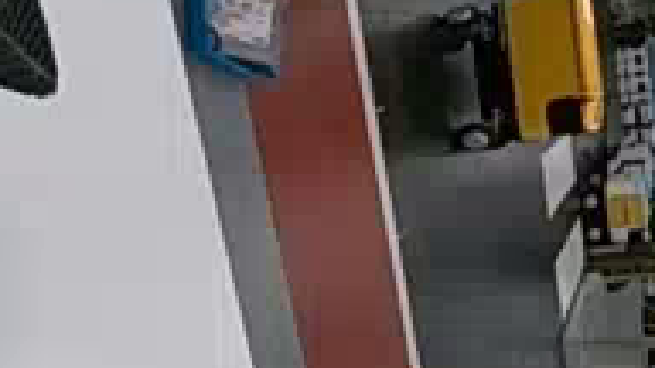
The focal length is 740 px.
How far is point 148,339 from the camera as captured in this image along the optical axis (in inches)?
15.40

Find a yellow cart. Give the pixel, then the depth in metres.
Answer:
[550, 59], 3.664 metres

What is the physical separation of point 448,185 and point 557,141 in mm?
3790

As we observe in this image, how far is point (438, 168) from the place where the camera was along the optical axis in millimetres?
3683

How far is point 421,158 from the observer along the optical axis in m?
3.475

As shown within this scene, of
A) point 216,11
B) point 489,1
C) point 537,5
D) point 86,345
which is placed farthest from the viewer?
point 489,1

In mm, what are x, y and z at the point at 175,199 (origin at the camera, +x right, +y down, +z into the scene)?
(-87, 9, 426)

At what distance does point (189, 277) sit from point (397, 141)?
9.227 ft

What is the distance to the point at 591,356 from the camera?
695.7cm

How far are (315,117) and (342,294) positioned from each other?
1.987 ft

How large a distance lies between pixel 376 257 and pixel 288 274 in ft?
2.345

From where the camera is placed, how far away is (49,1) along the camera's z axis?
1.193 feet

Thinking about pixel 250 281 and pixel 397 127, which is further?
pixel 397 127

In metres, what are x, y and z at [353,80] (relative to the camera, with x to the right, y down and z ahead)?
(0.097, -0.386, 2.832)

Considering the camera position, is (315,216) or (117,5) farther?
(315,216)

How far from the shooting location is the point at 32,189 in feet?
1.114

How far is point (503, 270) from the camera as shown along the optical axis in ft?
15.411

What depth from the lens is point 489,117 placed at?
3.904 m
